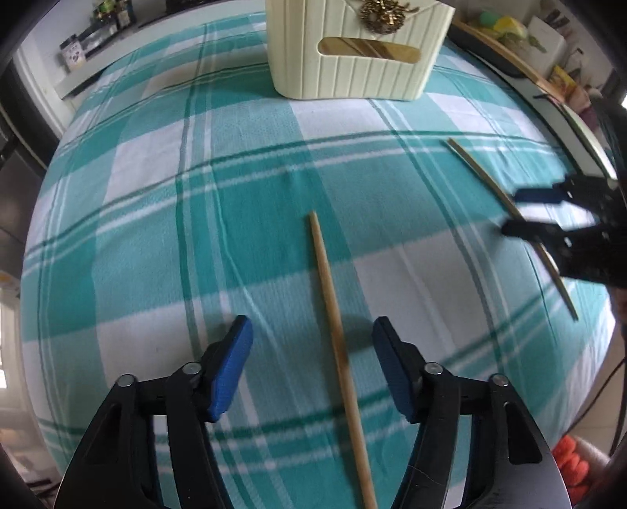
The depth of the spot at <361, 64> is 15.6 cm.
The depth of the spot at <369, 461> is 9.6 cm.
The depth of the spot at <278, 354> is 11.7 cm.
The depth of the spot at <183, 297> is 12.3 cm.
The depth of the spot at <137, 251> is 13.1 cm.
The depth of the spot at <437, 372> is 7.2 cm.
